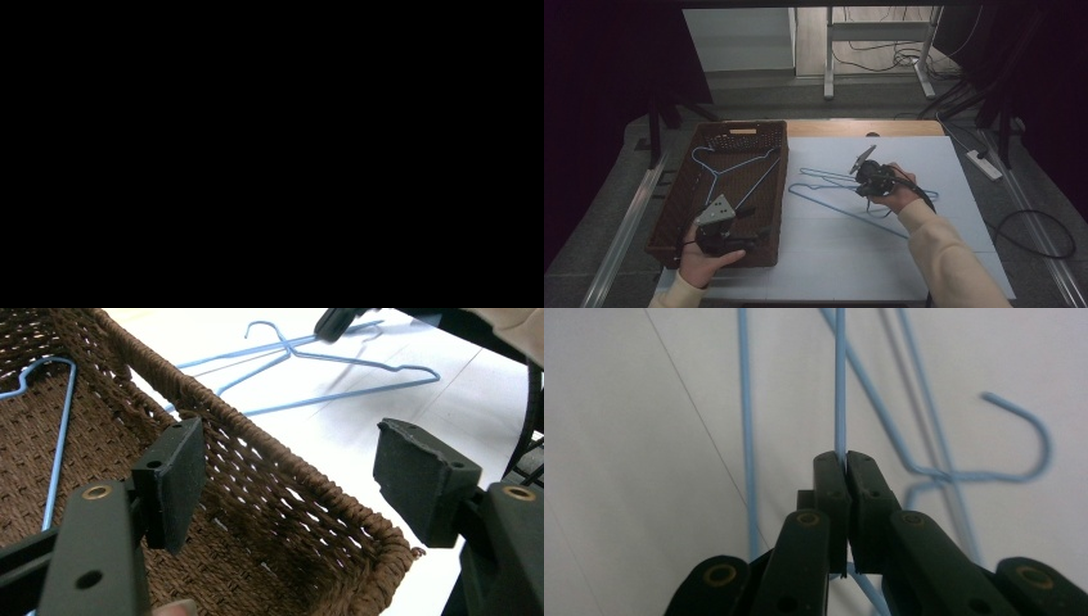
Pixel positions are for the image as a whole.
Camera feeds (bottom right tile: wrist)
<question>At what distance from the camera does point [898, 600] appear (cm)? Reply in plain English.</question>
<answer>The depth is 7cm.</answer>
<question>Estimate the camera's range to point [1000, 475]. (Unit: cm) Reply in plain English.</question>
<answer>18cm, roughly.</answer>
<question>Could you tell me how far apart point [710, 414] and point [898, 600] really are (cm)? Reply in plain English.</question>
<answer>I get 14cm.</answer>
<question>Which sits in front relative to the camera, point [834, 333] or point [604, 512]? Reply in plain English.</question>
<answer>Point [604, 512] is the nearer one.</answer>
